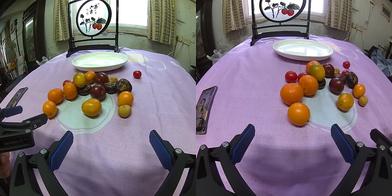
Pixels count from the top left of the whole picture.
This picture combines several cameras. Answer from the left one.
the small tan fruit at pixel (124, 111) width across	2.8 cm
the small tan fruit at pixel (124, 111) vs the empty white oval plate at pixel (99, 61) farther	the empty white oval plate
